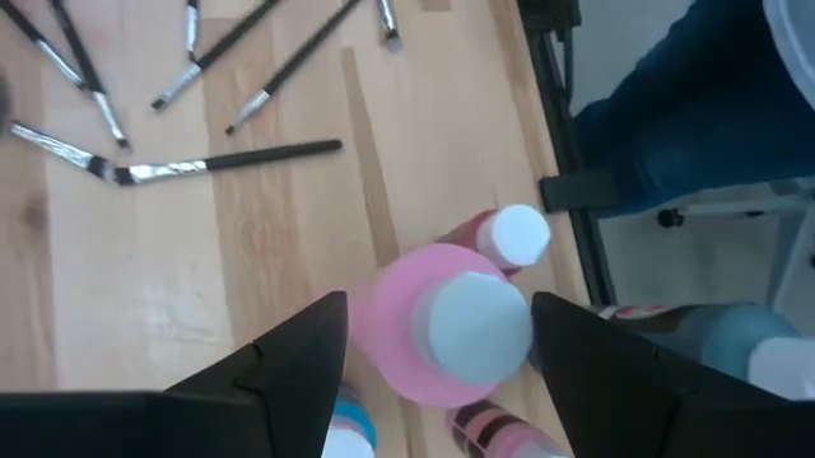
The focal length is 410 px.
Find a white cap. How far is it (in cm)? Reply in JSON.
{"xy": [513, 235], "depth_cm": 17.4}
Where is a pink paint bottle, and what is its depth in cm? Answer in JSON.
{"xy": [493, 434], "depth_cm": 19.5}
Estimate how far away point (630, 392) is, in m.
0.068
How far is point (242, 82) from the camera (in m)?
0.264
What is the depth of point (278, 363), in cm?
6.5
